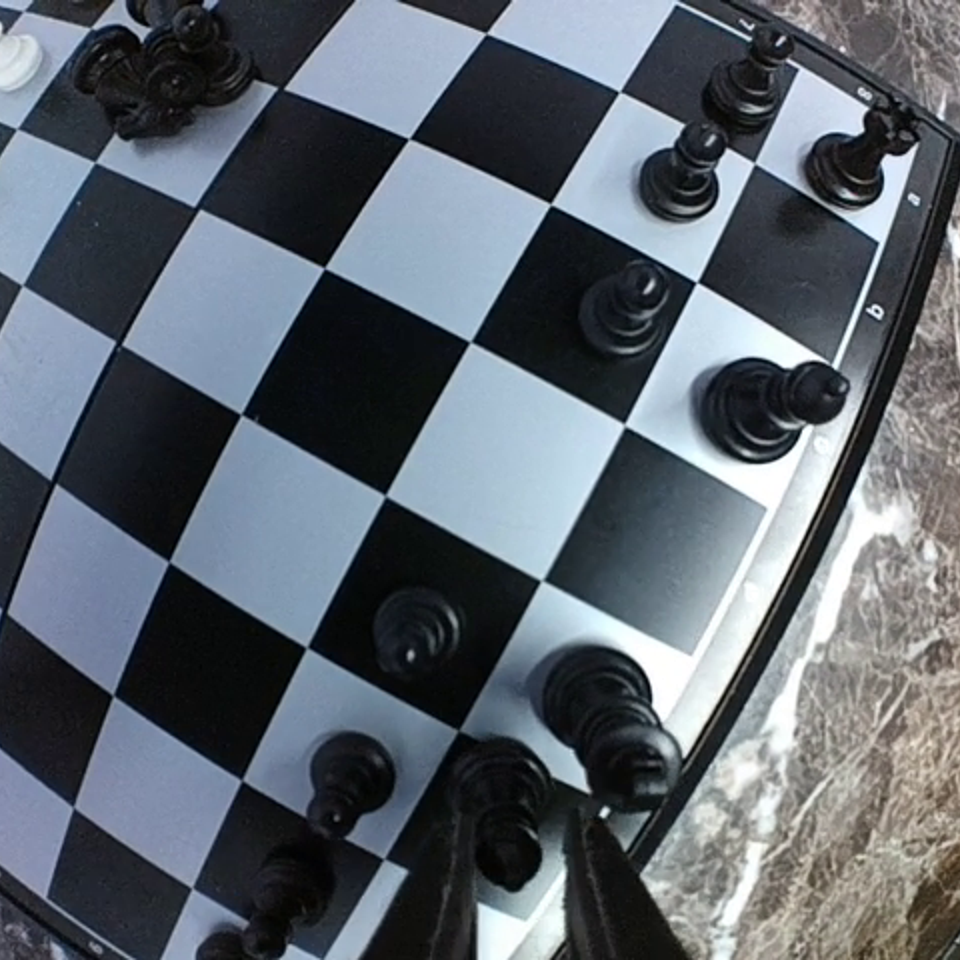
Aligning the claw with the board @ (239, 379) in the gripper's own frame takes 52 mm left and 55 mm up.
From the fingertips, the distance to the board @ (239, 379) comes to 95 mm.
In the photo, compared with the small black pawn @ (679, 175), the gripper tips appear lower.
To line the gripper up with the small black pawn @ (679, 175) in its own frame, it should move 29 mm right and 92 mm up.
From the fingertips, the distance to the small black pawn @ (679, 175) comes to 117 mm.
